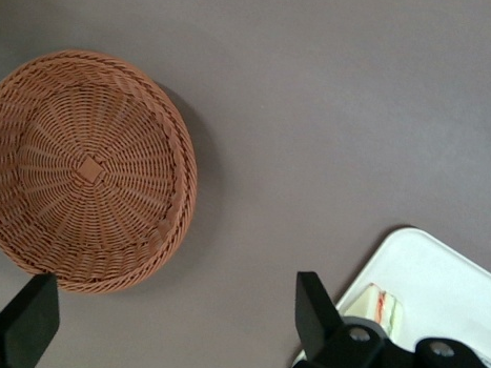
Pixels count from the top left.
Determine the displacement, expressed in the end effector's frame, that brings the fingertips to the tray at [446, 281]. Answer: right 274 millimeters, down 164 millimeters, forward 296 millimeters
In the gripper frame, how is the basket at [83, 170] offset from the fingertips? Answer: left 172 millimeters, down 43 millimeters, forward 357 millimeters
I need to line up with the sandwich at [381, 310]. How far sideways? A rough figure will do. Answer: right 197 millimeters
